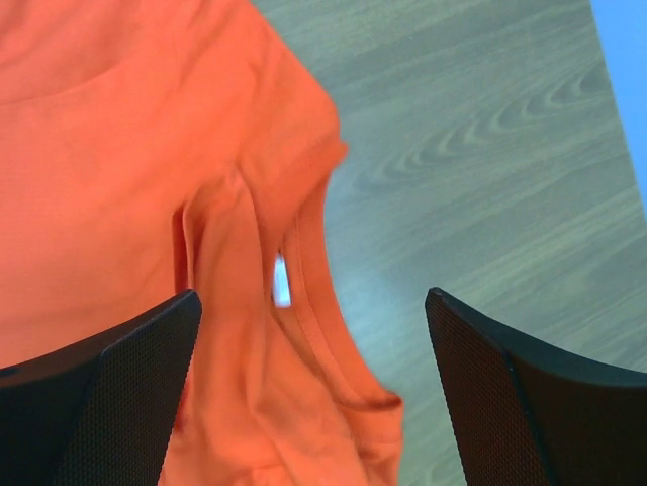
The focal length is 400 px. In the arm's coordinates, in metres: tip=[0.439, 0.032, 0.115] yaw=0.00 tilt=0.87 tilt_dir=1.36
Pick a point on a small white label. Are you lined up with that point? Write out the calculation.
Small white label: pixel (280, 284)
Spot straight below the gripper: (277, 273)
Offset right in the picture ≈ 0.002 m
Offset up in the picture ≈ -0.007 m
Picture right, in the arm's axes = (cos(yaw), sin(yaw)) = (cos(0.00), sin(0.00)) = (1.000, 0.000)
Picture up, in the arm's axes = (-sin(yaw), cos(yaw)) = (0.000, 1.000)
Move = offset right × picture right + offset up × picture up = 0.002 × (1.000, 0.000) + (-0.007) × (0.000, 1.000) = (0.002, -0.007) m
Goal = tip + move = (0.439, 0.032) + (0.002, -0.007) = (0.441, 0.025) m
Length of the move = √(0.002² + (-0.007)²) = 0.007 m
Lined up (within 0.02 m)? 0.007 < 0.02, so yes
